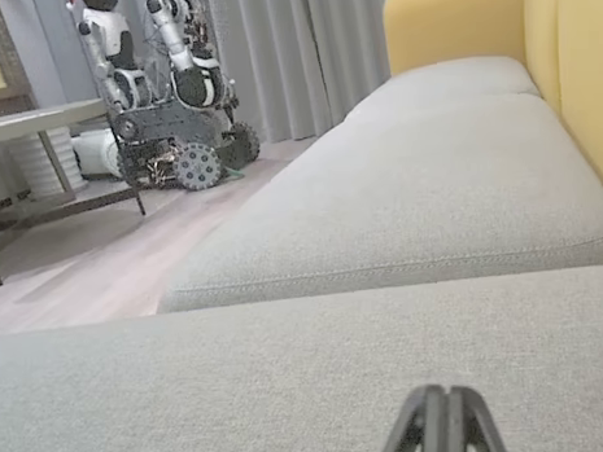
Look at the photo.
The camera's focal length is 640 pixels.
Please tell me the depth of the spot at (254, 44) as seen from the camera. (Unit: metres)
3.88m or so.
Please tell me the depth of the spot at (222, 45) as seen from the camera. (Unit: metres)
3.92m or so.
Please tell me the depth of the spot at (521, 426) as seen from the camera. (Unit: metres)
0.28m or so.
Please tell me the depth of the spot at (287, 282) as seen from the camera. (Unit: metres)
0.71m or so.
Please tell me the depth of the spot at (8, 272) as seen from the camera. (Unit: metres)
2.34m or so.
